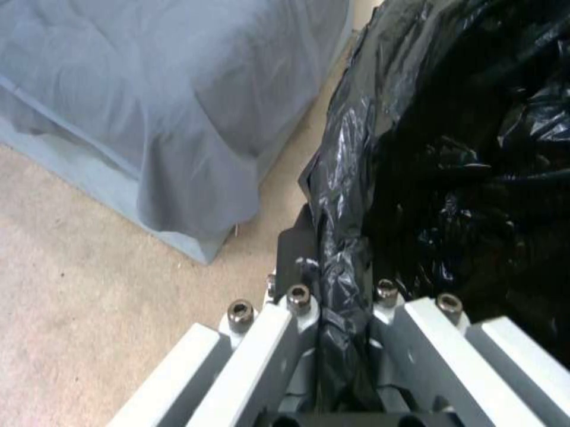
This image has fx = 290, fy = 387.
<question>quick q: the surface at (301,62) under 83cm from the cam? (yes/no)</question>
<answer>Yes</answer>
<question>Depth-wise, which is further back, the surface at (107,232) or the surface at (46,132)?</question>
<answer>The surface at (107,232) is further away.</answer>
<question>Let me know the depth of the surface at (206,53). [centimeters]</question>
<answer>It's 38.2cm away.</answer>
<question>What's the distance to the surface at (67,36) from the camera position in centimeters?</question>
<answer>Maybe 41.5cm.</answer>
